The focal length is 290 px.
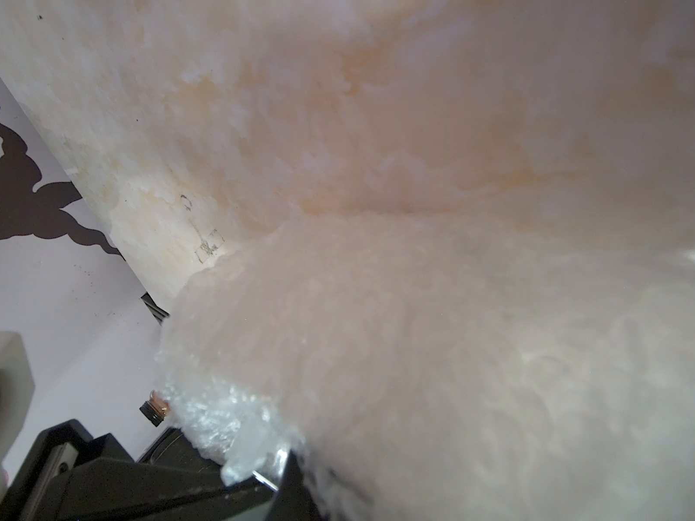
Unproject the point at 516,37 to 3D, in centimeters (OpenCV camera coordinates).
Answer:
(4.1, -5.1, 7.4)

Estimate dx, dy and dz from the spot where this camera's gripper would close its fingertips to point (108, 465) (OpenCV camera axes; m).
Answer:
(-0.091, 0.031, 0.018)

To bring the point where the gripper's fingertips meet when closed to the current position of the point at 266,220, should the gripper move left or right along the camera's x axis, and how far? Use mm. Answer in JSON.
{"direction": "left", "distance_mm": 41}

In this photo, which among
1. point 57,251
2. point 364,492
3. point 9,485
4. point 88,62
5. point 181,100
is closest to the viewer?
point 364,492

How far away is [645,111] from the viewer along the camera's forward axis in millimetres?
71

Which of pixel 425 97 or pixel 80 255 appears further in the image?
pixel 80 255

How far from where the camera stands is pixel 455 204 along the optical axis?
0.346 ft

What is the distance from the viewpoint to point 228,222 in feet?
0.64

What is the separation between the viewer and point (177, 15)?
12.1 cm

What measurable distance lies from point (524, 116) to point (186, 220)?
234 mm

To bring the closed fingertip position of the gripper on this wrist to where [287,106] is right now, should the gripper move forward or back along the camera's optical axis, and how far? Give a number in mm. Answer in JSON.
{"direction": "forward", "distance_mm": 22}

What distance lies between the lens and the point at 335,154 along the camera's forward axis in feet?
0.39

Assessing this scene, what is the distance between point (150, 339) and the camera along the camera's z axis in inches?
21.73

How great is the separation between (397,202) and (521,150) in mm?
43

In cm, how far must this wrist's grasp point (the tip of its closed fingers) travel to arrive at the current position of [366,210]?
7.7

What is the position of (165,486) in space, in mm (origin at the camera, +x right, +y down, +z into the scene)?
(-73, 84, 113)

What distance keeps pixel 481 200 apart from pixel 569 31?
43 millimetres

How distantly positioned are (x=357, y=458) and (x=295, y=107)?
113 millimetres

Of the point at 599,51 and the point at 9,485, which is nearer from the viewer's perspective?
the point at 599,51

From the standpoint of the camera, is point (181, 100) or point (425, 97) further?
point (181, 100)

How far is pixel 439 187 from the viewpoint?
0.10 m

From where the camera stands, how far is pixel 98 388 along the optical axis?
0.49 meters

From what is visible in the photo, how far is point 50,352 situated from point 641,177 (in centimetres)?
65.3

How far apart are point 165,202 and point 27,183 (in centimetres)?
32.1

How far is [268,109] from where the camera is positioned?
4.89 inches

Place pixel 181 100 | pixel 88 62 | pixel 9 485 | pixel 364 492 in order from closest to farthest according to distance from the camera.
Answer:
pixel 364 492 < pixel 9 485 < pixel 181 100 < pixel 88 62

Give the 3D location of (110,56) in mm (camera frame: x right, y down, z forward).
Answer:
(-145, -116, 162)
